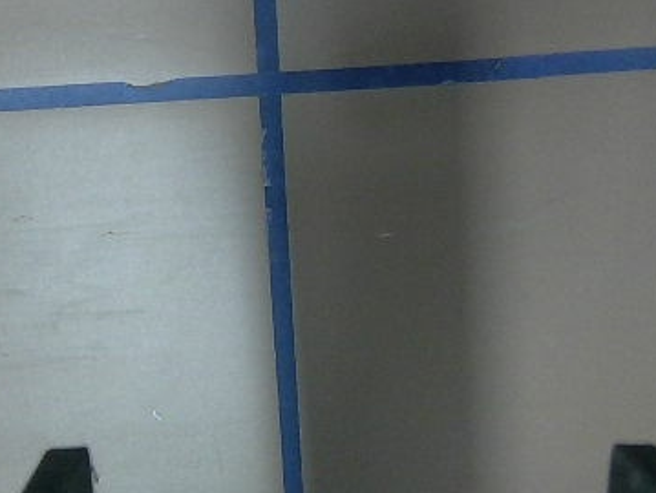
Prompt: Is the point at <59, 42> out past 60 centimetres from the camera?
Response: no

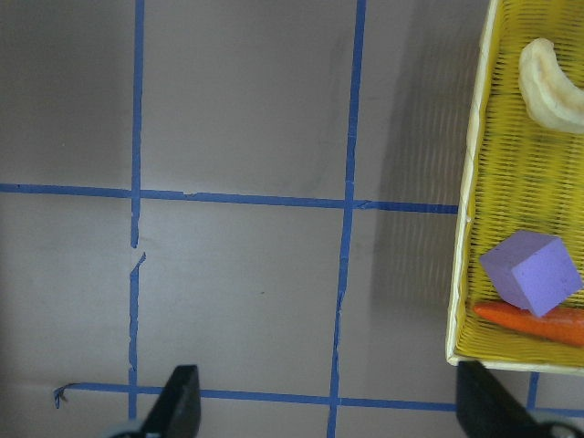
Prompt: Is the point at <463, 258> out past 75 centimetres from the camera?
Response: no

